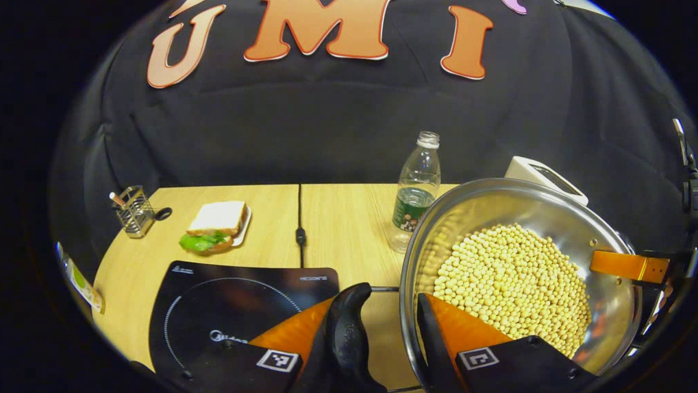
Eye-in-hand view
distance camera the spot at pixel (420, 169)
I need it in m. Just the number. 0.30
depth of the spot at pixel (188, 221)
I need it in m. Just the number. 0.41
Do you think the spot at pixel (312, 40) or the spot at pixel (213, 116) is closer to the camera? spot at pixel (312, 40)
